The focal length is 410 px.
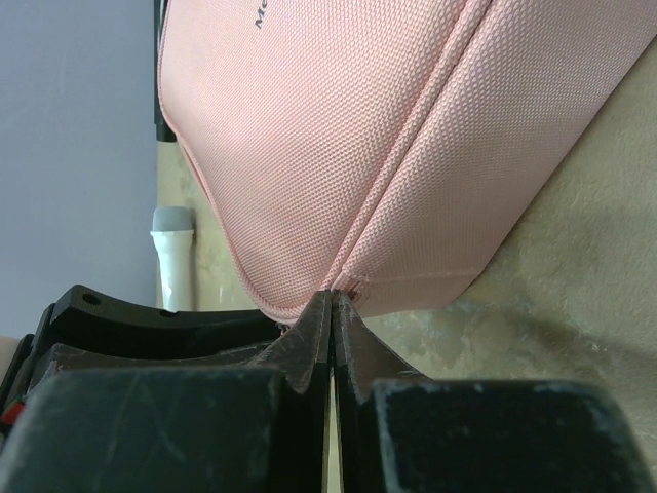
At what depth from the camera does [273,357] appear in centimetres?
8.5

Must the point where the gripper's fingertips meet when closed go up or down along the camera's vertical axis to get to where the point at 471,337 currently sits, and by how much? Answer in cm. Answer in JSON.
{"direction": "down", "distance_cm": 2.5}

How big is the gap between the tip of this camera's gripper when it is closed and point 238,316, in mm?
63

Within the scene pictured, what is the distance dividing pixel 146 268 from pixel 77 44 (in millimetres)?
350

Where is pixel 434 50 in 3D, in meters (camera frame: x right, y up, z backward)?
(0.025, 0.052, -0.104)

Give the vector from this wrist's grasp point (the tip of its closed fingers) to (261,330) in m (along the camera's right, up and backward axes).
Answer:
(-0.035, -0.019, -0.044)

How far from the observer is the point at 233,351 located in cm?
18.4

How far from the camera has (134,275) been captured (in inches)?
26.71

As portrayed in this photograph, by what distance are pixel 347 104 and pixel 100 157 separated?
0.627m

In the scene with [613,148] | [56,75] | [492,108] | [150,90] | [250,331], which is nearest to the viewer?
[492,108]

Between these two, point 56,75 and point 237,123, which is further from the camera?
point 56,75

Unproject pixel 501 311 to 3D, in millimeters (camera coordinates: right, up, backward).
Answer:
(78, -28, -190)

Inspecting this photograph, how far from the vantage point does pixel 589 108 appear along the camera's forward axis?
14.0cm

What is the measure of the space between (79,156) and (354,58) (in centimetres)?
63.1

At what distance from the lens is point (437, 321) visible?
8.63 inches

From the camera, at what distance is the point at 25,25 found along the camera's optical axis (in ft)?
1.777

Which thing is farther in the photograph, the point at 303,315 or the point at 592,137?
the point at 592,137

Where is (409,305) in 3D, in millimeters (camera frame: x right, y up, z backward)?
(33, -24, -183)

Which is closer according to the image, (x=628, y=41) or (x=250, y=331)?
(x=628, y=41)

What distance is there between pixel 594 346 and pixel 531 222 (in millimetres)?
57

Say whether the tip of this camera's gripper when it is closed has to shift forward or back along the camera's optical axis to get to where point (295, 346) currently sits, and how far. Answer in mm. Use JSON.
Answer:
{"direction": "back", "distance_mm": 57}

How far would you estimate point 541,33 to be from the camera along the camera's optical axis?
106mm

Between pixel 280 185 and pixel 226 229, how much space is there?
0.182 feet

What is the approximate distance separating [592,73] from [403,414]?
141 mm

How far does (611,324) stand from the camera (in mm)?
154

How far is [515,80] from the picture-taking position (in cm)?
11.2

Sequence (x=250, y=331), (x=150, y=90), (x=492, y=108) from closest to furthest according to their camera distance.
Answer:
(x=492, y=108)
(x=250, y=331)
(x=150, y=90)
